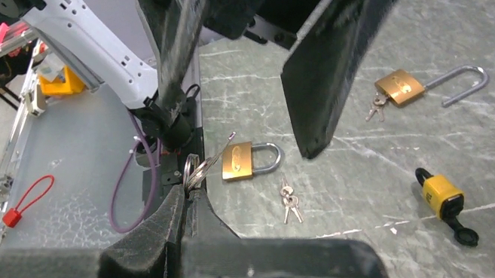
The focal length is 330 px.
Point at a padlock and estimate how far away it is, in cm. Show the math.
Position in the image: (238, 169)
Endpoints: (222, 162), (282, 157)
Apparent size = sqrt((282 - 222)**2 + (162 - 157)**2) = 60 px
True size ~ 10.2 cm
Distance from the camera = focal length * true size / apparent size = 330 * 10.2 / 60 = 56.1 cm
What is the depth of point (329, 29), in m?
0.15
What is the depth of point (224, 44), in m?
0.76
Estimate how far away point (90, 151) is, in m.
0.74
